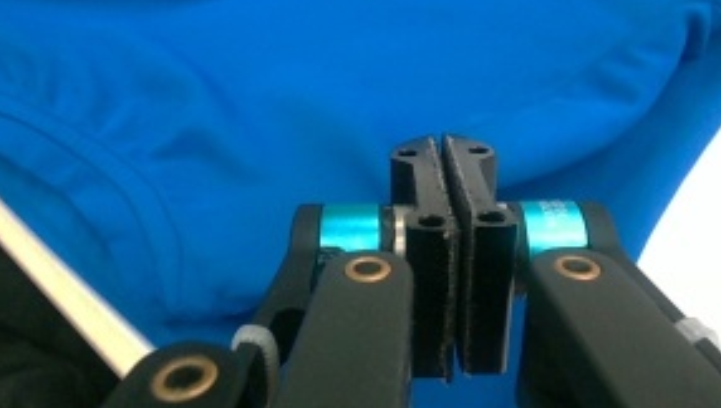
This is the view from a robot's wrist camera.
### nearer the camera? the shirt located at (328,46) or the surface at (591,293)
surface at (591,293)

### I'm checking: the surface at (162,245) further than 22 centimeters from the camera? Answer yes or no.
no

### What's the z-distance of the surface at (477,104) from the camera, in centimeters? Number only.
18.6

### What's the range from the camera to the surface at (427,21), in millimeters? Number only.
204

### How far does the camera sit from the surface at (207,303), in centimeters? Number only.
16.7

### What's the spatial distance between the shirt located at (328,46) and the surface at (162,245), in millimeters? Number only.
95

